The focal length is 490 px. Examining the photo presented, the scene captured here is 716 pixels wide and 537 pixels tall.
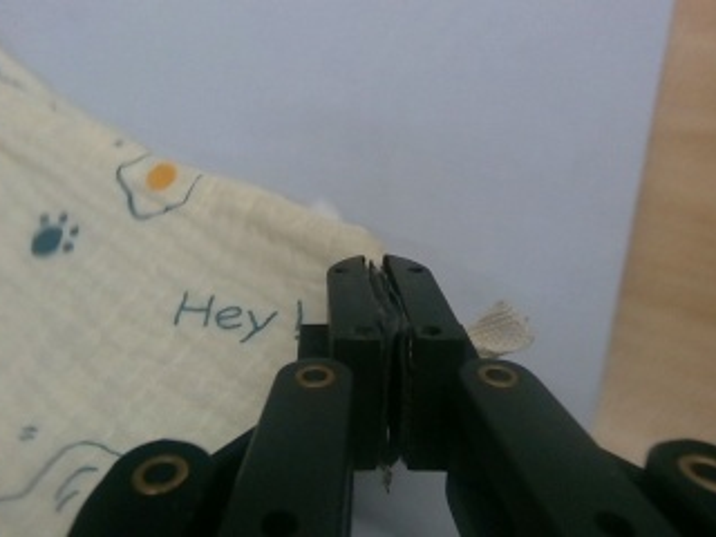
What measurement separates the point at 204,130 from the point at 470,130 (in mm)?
94

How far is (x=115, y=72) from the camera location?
0.619ft

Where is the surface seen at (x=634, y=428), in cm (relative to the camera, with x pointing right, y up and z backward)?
(7.2, -4.2, -13.0)

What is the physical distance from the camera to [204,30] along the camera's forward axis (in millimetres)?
201

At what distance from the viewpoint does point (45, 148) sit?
16.5 cm

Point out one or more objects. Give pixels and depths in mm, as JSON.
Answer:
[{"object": "small woven tag", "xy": [502, 327], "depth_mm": 120}, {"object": "cloth", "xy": [83, 278], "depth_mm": 134}]

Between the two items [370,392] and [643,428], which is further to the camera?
[643,428]

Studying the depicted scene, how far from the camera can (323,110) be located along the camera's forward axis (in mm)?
175

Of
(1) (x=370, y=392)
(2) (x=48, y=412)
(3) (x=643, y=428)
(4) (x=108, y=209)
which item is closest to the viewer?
(1) (x=370, y=392)

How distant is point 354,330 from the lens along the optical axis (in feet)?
0.26

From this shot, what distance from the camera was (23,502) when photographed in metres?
0.09

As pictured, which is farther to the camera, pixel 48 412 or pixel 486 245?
pixel 486 245

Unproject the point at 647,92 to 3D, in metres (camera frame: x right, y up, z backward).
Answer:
(0.102, 0.062, -0.175)

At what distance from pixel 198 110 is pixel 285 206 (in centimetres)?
6.3

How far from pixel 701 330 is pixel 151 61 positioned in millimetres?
214

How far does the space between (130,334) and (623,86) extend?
7.16 inches

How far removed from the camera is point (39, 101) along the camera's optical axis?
176 millimetres

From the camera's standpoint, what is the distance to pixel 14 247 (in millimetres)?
142
